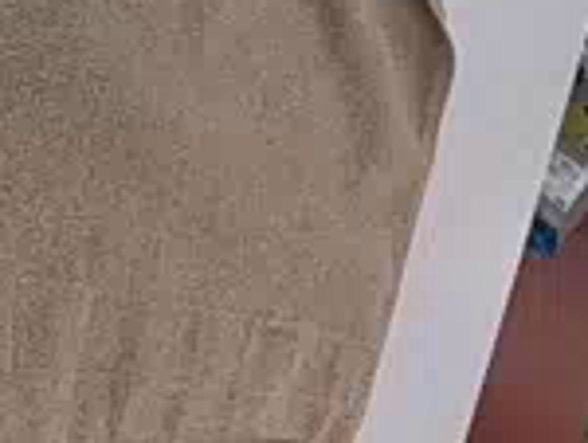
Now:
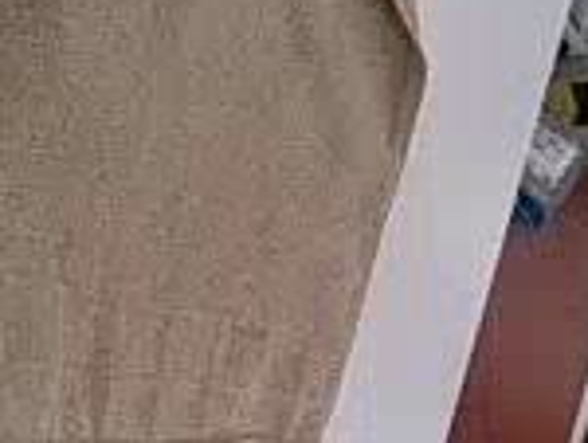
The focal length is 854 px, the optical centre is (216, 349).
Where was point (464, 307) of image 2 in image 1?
[481, 339]
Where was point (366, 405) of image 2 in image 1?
[377, 441]
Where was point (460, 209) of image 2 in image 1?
[479, 237]
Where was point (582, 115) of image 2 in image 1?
out of view
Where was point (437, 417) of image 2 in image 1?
out of view
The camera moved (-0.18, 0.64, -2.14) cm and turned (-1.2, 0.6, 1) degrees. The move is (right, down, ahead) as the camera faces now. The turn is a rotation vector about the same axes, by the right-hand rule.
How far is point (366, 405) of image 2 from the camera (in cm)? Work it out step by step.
Match in image 1: (377, 441)
Lens distortion: small
Without the rotation = (377, 441) rotated by (1.2, -0.6, -1) degrees = (369, 420)
Shift in y = 420 - 405 = 15 px
Pixels from centre = 420 - 349 = 71 px
Depth = (focal length · move down - pixels from centre · move ahead) / shift = (854 · 0.64 - 71 · (-2.14)) / 15 = (546.56 - (-151.94)) / 15 = 698.5 / 15 = 46.6 cm
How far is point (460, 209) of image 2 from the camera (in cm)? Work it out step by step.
Match in image 1: (479, 237)
Lens distortion: small
Without the rotation = (479, 237) rotated by (1.2, -0.6, -1) degrees = (468, 215)
Shift in x = 468 - 460 = 8 px, too small to triangulate
Estimated depth ≈ 49.2 cm
